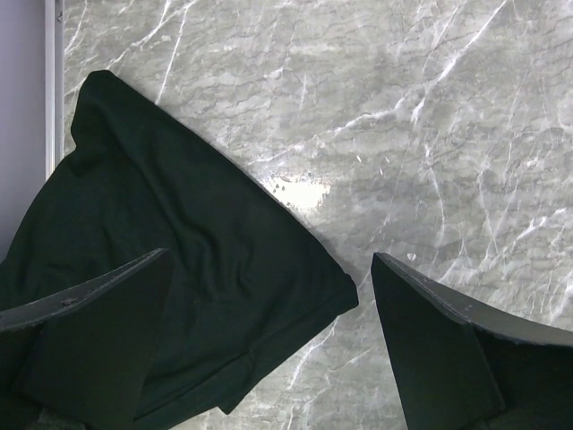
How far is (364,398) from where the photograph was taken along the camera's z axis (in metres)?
0.30

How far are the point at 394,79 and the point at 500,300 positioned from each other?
0.20m

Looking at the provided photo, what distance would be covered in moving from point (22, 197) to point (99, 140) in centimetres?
12.6

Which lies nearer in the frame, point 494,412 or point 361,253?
point 494,412

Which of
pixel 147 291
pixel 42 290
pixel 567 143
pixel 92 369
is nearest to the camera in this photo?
pixel 92 369

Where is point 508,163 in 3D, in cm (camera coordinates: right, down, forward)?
(18.0, -4.3, 27.9)

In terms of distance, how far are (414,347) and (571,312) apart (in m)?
0.26

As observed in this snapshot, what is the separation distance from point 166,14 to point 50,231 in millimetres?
219

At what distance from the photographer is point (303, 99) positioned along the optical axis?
299 mm

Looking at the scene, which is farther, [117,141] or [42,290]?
[42,290]

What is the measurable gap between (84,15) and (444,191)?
361mm

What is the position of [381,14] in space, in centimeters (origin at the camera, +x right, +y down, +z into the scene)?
(8.0, -16.7, 28.6)

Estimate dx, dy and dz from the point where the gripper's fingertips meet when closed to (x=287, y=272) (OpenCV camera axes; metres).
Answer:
(0.008, 0.027, 0.135)

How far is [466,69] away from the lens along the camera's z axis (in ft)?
0.92

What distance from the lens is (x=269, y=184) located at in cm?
30.7

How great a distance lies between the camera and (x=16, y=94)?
1.097 ft

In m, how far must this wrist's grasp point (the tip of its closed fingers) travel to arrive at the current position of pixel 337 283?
0.14

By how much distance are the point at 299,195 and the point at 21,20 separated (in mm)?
321

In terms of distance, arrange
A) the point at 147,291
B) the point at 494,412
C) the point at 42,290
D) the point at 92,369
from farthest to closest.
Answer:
1. the point at 42,290
2. the point at 147,291
3. the point at 92,369
4. the point at 494,412

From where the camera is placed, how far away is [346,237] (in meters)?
0.30

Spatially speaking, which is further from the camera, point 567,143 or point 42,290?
point 42,290

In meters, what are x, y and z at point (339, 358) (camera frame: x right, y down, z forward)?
(0.048, 0.124, 0.306)

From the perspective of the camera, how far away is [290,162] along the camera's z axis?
303 millimetres

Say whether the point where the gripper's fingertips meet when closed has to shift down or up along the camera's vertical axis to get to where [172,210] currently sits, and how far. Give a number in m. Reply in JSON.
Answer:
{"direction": "up", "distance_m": 0.023}

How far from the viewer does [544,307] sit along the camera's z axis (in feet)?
0.92

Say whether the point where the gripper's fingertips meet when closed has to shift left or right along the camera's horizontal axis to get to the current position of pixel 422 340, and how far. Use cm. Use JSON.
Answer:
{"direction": "right", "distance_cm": 4.3}

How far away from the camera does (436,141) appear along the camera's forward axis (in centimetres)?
28.5
